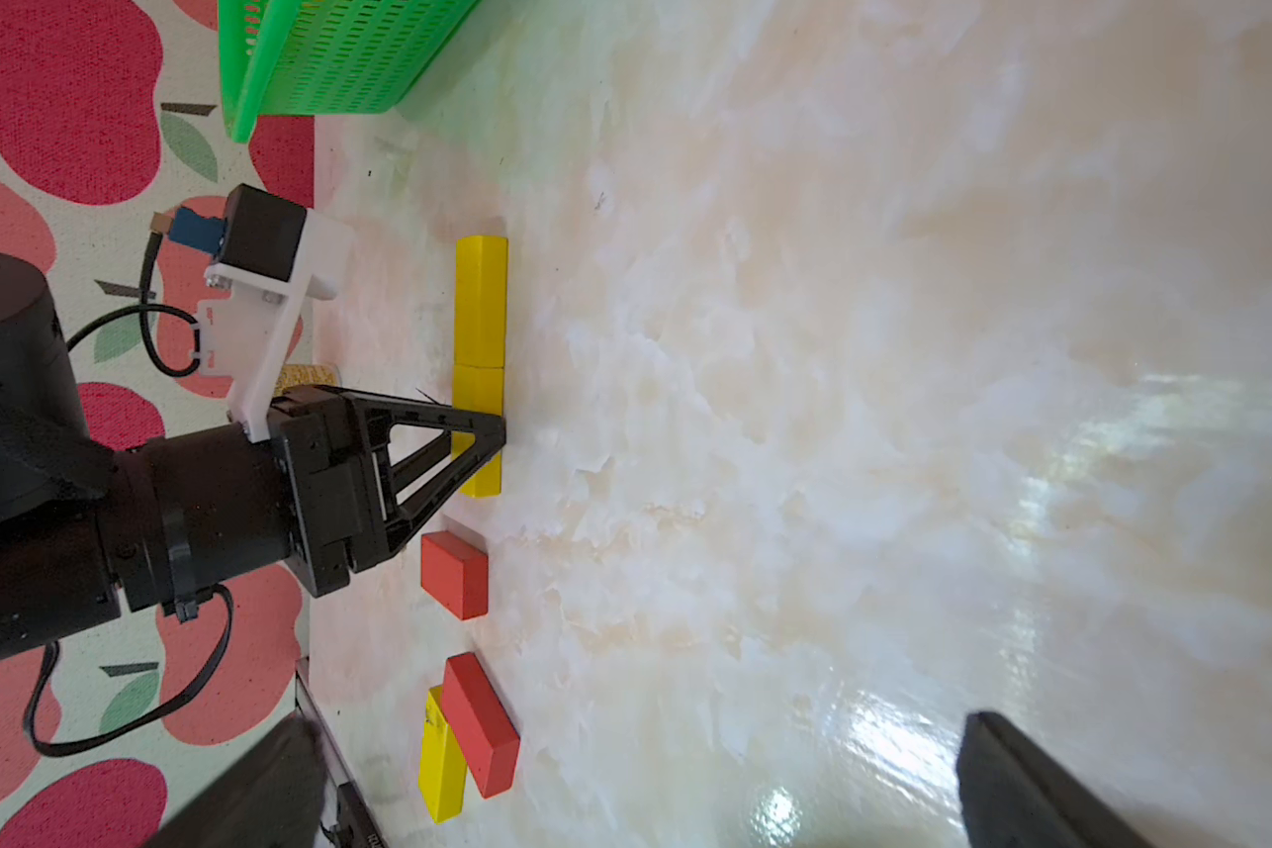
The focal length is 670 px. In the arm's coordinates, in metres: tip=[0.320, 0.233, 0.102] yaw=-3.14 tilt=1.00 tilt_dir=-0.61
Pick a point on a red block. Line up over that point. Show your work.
Red block: at (473, 708)
Going straight down, the gripper lands at: (953, 633)
Error right in the image ≈ -0.237 m
Error up in the image ≈ -0.093 m
Image right, in the arm's axes = (cos(yaw), sin(yaw)) = (cos(-3.14), sin(-3.14)) = (-1.000, -0.002)
Image up, in the arm's axes = (-sin(yaw), cos(yaw)) = (0.002, -1.000)
Move = error right × image right + error up × image up = -0.237 × (-1.000, -0.002) + (-0.093) × (0.002, -1.000) = (0.237, 0.093) m
New position = tip + move = (0.320, 0.233) + (0.237, 0.093) = (0.557, 0.326) m
Length of the move = √(0.237² + 0.093²) = 0.255 m
Already lined up (within 0.02 m)? 0.255 ≥ 0.02, so no
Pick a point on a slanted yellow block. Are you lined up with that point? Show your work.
Slanted yellow block: at (473, 383)
Going straight down, the gripper lands at: (953, 633)
Error right in the image ≈ -0.231 m
Error up in the image ≈ 0.058 m
Image right, in the arm's axes = (cos(yaw), sin(yaw)) = (cos(-3.14), sin(-3.14)) = (-1.000, -0.002)
Image up, in the arm's axes = (-sin(yaw), cos(yaw)) = (0.002, -1.000)
Move = error right × image right + error up × image up = -0.231 × (-1.000, -0.002) + 0.058 × (0.002, -1.000) = (0.231, -0.058) m
New position = tip + move = (0.320, 0.233) + (0.231, -0.058) = (0.551, 0.175) m
Length of the move = √(0.231² + (-0.058)²) = 0.238 m
Lined up (within 0.02 m)? 0.238 ≥ 0.02, so no
